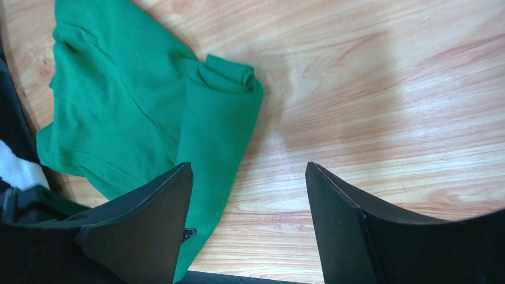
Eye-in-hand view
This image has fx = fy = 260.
Q1. Estimate how much forward motion is left before the fingertips draw even with the green cloth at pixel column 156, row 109. Measure in cm.
A1. 9.5

Q2. left or right of the gripper, the green cloth?
A2. left

